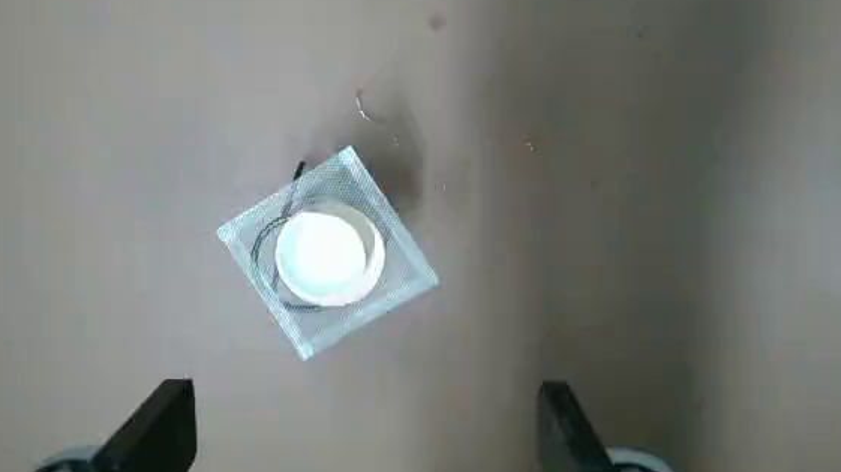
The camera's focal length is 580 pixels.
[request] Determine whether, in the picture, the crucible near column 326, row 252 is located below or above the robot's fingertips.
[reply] Above.
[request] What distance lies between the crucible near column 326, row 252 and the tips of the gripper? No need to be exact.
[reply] 28 centimeters.
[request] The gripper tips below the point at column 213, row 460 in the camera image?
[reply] No.
